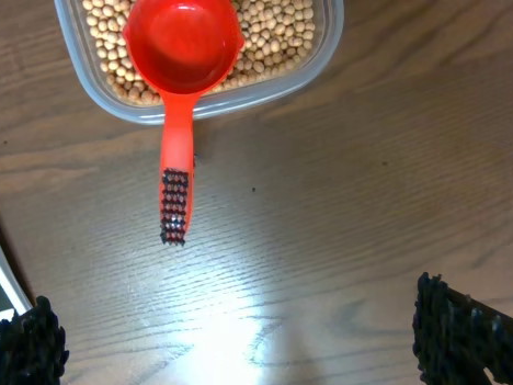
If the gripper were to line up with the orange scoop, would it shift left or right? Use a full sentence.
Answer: The lateral correction needed for the orange scoop is to the left.
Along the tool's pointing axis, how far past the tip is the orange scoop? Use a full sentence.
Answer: In the pointing direction, the distance still to close between the jaws and the orange scoop is 162 mm.
